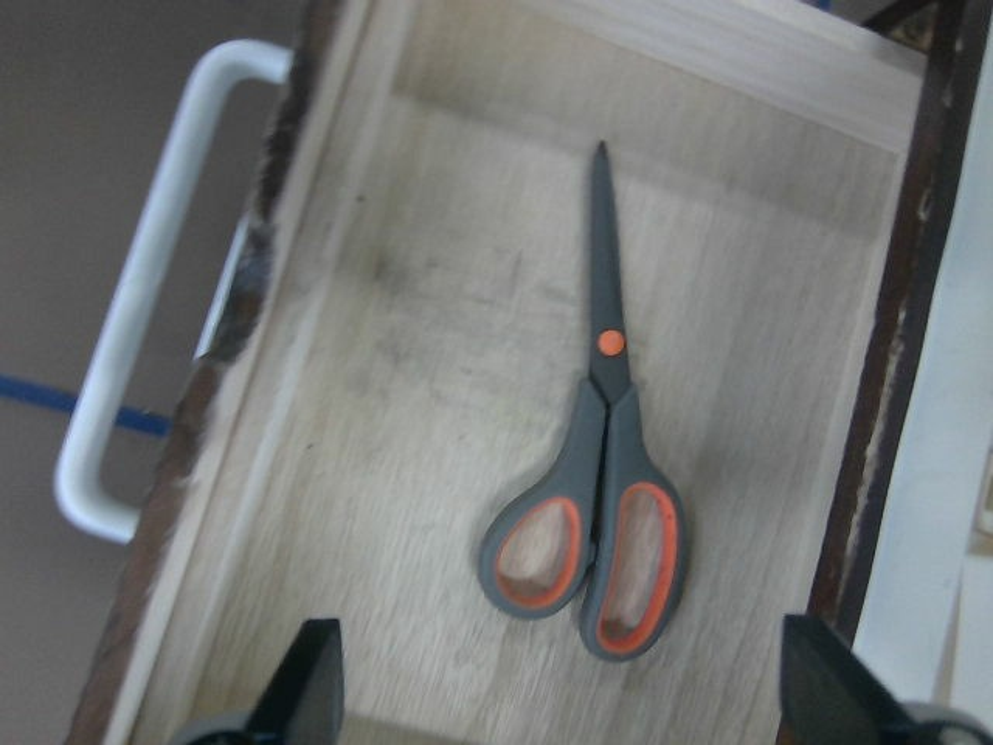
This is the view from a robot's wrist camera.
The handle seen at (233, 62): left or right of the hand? Left.
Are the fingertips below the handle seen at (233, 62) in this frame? Yes.
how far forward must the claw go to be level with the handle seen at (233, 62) 8.7cm.
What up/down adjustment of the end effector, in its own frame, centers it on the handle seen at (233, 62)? 15.0cm up.
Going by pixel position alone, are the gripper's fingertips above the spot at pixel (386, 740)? Yes.
